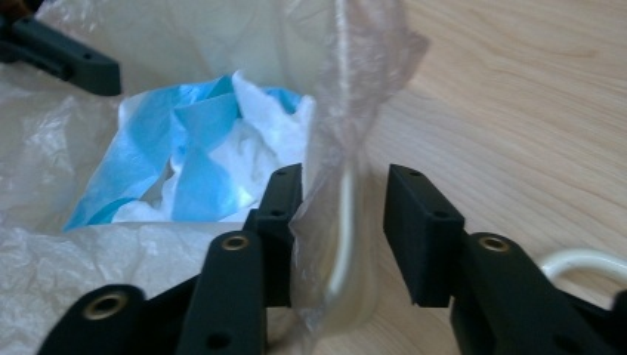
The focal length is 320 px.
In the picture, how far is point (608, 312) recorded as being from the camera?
0.06 m

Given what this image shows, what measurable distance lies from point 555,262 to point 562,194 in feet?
0.14

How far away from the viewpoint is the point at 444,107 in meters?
0.24

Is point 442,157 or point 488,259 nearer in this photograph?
point 488,259

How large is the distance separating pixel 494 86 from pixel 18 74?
0.29m

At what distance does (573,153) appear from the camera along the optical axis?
0.20 m

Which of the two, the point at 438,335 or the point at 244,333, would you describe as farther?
the point at 438,335

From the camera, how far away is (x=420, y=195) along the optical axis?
0.08 meters

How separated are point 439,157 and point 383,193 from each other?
47 millimetres

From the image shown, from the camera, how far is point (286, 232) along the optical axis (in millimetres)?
73

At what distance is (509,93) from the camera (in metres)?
0.23

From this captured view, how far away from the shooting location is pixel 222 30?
17.4 cm

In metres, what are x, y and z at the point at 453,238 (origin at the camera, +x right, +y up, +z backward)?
(0.033, -0.015, -0.075)

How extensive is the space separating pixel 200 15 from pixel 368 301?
18.7 centimetres

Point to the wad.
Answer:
(192,148)

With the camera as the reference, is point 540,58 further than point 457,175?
Yes

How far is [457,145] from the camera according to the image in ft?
0.74

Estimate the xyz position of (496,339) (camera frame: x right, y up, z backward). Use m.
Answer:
(0.030, -0.027, -0.053)
